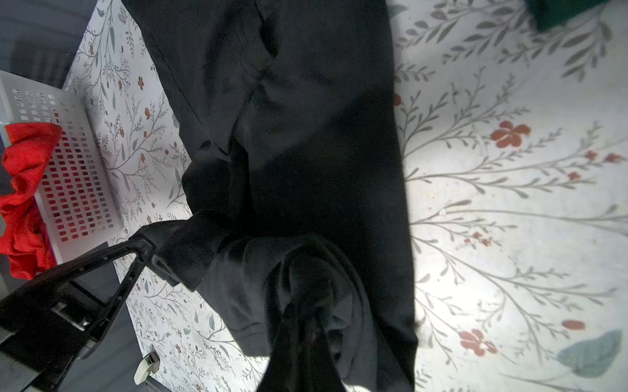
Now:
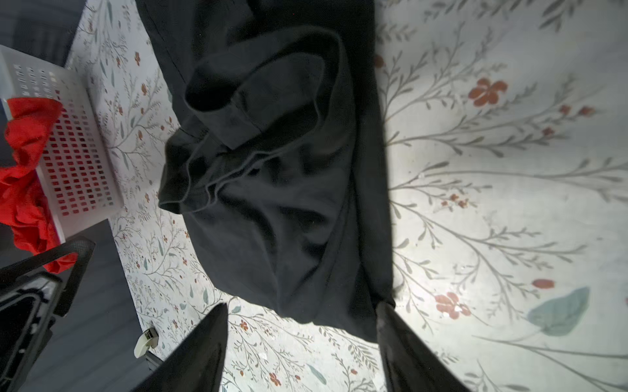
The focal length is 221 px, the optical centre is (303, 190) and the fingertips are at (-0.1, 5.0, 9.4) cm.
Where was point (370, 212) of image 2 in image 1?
[392, 250]
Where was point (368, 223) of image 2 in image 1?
[390, 260]
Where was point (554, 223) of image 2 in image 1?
[583, 265]
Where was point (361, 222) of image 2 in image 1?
[383, 259]
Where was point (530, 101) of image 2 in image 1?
[555, 146]
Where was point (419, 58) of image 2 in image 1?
[438, 99]
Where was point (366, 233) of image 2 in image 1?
[388, 270]
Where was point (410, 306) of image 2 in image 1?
[433, 341]
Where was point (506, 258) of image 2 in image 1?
[534, 298]
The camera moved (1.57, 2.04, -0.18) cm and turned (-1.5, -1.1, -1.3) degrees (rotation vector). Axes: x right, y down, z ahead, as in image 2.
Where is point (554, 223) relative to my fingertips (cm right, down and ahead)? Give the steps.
In image 1: (583, 265)
Lens distortion: small
With the camera's turn undone = (583, 265) rotated by (1.5, 1.1, 1.3) degrees = (590, 267)
Parallax in y = 267 - 223 = 44 px
Pixels from centre = 267 - 190 = 77 px
Depth = (focal length * move down - pixels from centre * move ahead) / parallax = (221 * 2.04 - 77 * (-0.18)) / 44 = (450.84 - (-13.86)) / 44 = 464.7 / 44 = 10.6 cm
Right of the camera = (x - centre x) * depth / focal length = (554 - 303) * 10.6 / 221 = 12.0 cm
Down from the camera = (y - centre y) * depth / focal length = (223 - 190) * 10.6 / 221 = 1.6 cm
From the fingertips = (right, down, depth) - fingertips = (12.0, 1.6, 10.6) - (-0.1, 5.0, 9.4) = (12.1, -3.4, 1.2) cm
Between the fingers? no
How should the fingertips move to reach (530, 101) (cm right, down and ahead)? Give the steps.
In image 1: (555, 146)
Lens distortion: small
With the camera's turn undone = (555, 146) rotated by (1.5, 1.1, 1.3) degrees = (567, 145)
Parallax in y = 145 - 101 = 44 px
Pixels from centre = 145 - 190 = -45 px
Depth = (focal length * move down - pixels from centre * move ahead) / parallax = (221 * 2.04 - (-45) * (-0.18)) / 44 = (450.84 - 8.1) / 44 = 442.74 / 44 = 10.1 cm
Right of the camera ≈ 10.5 cm
Down from the camera ≈ -3.8 cm
From the fingertips = (right, down, depth) - fingertips = (10.5, -3.8, 10.1) - (-0.1, 5.0, 9.4) = (10.6, -8.8, 0.7) cm
Between the fingers? no
